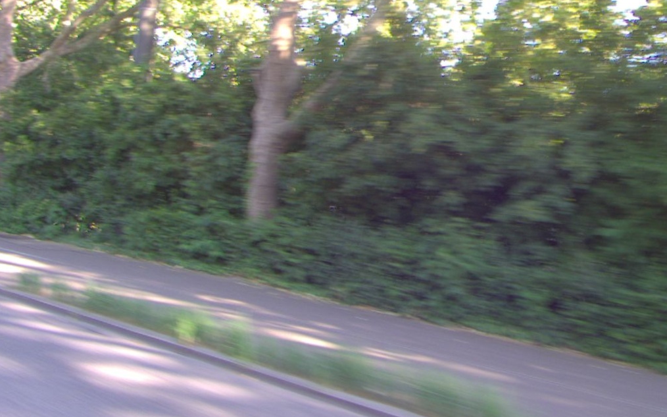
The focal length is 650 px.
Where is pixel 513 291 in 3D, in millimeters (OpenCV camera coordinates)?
(2728, 1203, 9541)

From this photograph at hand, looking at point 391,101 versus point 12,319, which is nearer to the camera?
point 12,319

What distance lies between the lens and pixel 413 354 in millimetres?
7639

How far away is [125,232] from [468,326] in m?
8.16

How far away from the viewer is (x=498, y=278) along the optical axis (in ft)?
31.8

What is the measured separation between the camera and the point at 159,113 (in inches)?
611

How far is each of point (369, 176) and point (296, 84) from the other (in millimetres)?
3652

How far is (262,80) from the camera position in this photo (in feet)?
48.4

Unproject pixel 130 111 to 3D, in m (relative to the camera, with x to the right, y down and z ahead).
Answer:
(-4.39, -2.05, 15.51)

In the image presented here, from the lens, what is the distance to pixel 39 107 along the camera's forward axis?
2144cm

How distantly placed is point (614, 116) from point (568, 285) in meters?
2.48

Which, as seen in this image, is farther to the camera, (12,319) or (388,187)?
(388,187)

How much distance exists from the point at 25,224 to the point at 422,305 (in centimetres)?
1269

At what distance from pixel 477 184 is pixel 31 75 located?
644 inches

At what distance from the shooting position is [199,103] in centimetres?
1534

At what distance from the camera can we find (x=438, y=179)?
37.1 ft

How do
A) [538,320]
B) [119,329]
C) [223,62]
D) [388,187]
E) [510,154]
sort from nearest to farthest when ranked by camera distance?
1. [119,329]
2. [538,320]
3. [510,154]
4. [388,187]
5. [223,62]

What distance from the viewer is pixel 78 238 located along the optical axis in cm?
1744

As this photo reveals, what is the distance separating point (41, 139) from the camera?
21.3 meters

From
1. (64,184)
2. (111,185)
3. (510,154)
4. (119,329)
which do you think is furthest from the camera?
(64,184)

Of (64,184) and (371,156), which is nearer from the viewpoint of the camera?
(371,156)

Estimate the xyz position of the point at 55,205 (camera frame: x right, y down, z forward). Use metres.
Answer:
(-6.99, -0.05, 18.14)

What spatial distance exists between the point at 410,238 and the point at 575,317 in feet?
10.8
